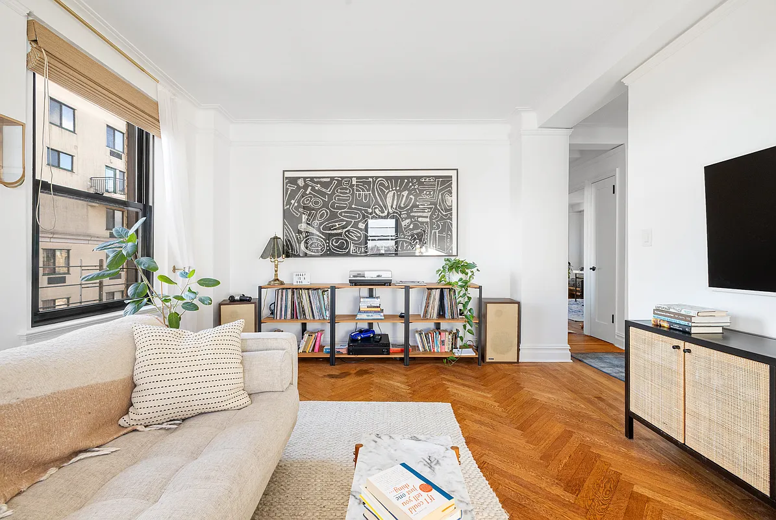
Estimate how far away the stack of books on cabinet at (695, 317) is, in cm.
178.3
